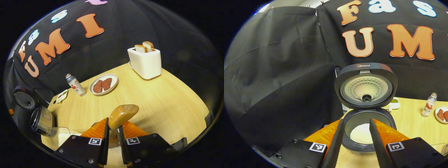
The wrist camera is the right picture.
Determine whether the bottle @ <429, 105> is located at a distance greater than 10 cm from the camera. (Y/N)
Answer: Y
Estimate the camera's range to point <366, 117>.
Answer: Around 40.3 cm.
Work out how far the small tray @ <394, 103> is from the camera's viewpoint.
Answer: Somewhere near 57.4 cm.
